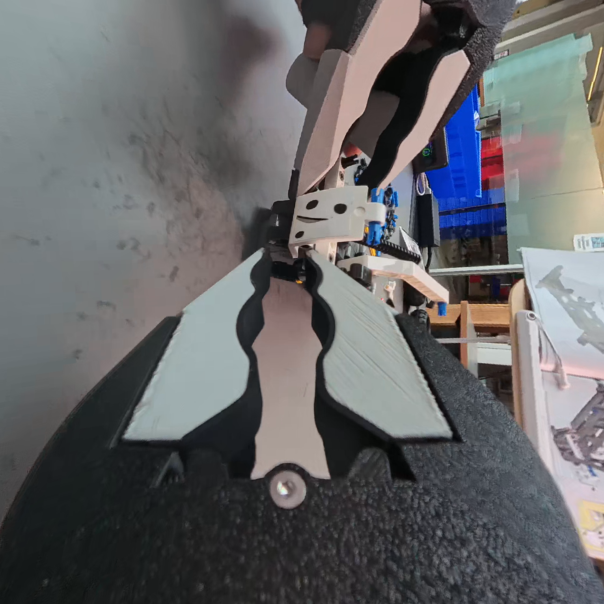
Estimate depth: point 351,342. Use centimeters. Roughly is fine.

9 cm

Range to point 376,374, in centimeters? Roughly is fine.

8 cm

Point 100,232 — depth, in centimeters? Roughly is fine.

12 cm

distance from camera to point 540,431, in centimeters? Roughly is fine.

40 cm

